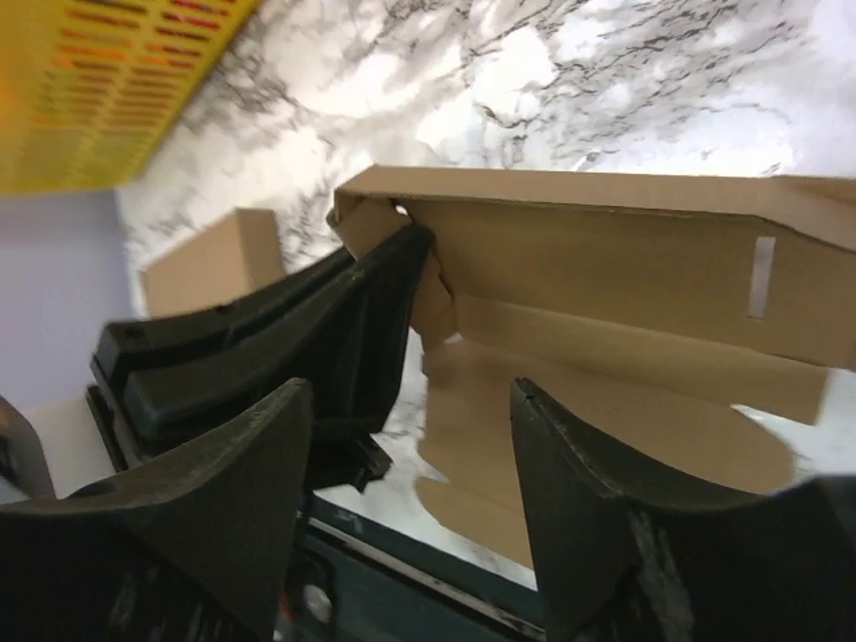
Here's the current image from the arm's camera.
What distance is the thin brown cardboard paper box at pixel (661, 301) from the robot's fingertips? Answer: 10 centimeters
